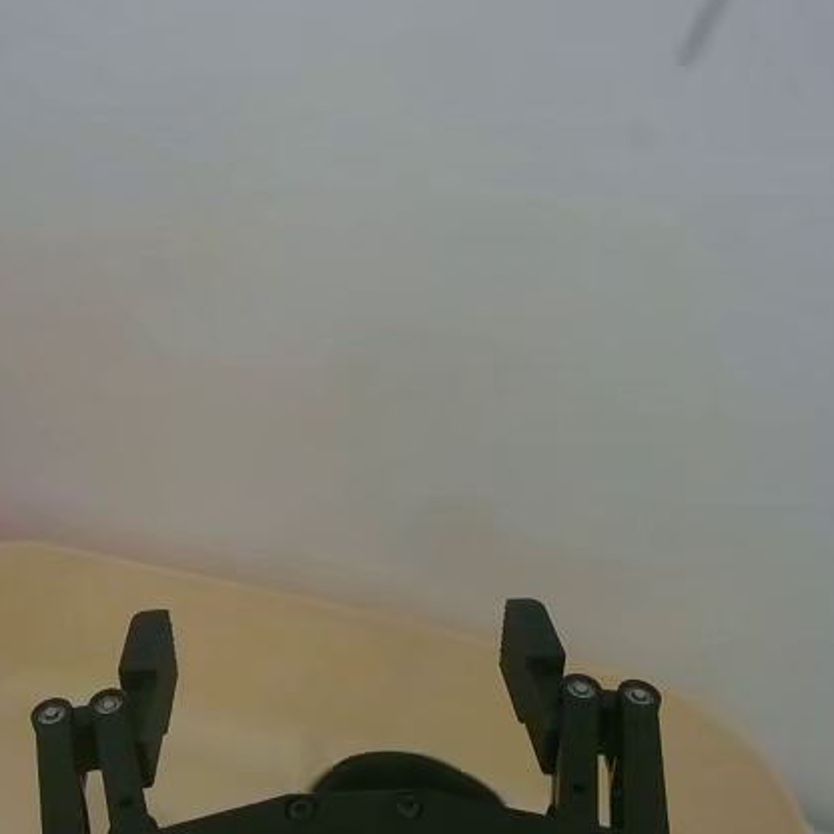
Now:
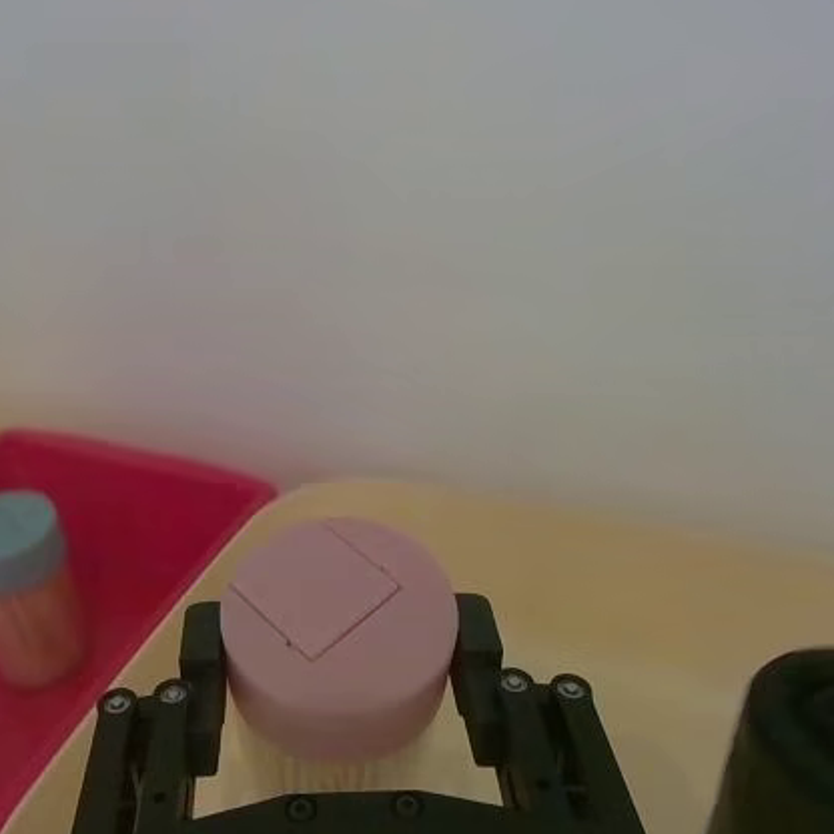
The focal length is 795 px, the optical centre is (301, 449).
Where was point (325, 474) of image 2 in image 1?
[1, 530]
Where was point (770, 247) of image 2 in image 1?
[414, 348]
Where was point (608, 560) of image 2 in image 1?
[265, 629]
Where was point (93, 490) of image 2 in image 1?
out of view
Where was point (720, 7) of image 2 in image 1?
[374, 133]
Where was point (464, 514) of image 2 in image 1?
[130, 581]
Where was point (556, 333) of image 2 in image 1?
[231, 407]
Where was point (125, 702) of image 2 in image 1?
on the gripper
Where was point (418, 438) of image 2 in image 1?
[97, 499]
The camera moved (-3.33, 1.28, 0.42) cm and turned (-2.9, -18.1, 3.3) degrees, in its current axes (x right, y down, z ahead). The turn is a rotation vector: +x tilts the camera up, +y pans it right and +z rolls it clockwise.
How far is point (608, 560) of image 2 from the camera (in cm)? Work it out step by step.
Match in image 1: (265, 629)
Lens distortion: small
With the camera's turn undone = (265, 629) rotated by (2.9, 18.1, -3.3) degrees = (530, 587)
Shift in x = 530 - 608 = -78 px
Pixels from centre = 530 - 301 = 229 px
Depth = (focal length · move right - pixels from centre · move ahead) / shift = (795 · (-3.33) - 229 · 0.42) / (-78) = (-2647.35 - 96.18) / (-78) = -2743.53 / (-78) = 35.2 cm
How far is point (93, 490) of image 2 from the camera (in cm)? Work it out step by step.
Match in image 1: out of view, so can't triangulate
Estimated depth ≈ 42.9 cm
